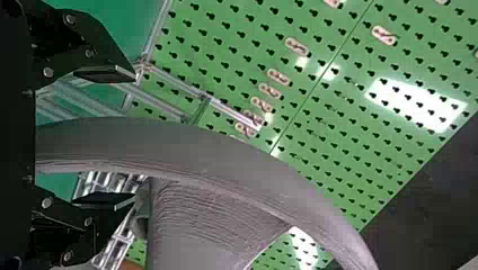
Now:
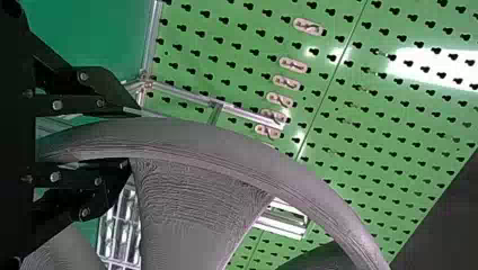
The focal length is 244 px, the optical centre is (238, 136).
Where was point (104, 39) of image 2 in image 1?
[119, 23]
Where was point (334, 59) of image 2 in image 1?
[313, 78]
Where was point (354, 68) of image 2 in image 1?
[329, 90]
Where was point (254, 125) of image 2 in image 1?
[234, 122]
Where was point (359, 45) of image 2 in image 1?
[336, 71]
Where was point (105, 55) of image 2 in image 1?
[116, 36]
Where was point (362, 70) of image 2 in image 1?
[335, 93]
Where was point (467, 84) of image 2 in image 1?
[414, 122]
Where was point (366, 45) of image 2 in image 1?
[342, 73]
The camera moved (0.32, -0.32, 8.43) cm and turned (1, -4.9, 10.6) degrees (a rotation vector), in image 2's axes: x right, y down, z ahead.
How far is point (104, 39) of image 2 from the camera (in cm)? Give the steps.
Match in image 1: (119, 23)
Lens distortion: small
Without the rotation = (119, 23) rotated by (-1, 4.9, -10.6) degrees = (127, 53)
Shift in x = 127 − 104 = 23 px
Pixels from centre = 127 − 238 = -111 px
Depth = (focal length × move right − pixels from centre × move ahead) / shift = (244 × 0.32 − (-111) × 8.43) / 23 = (78.08 − (-935.73)) / 23 = 1013.81 / 23 = 44.1 cm
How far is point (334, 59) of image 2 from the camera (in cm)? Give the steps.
Match in image 1: (313, 78)
Lens distortion: small
Without the rotation = (313, 78) rotated by (-1, 4.9, -10.6) degrees = (324, 66)
Shift in x = 324 − 334 = -10 px
Pixels from centre = 324 − 238 = 86 px
Depth = (focal length × move right − pixels from centre × move ahead) / shift = (244 × 0.32 − 86 × 8.43) / (-10) = (78.08 − 724.98) / (-10) = -646.9 / (-10) = 64.7 cm
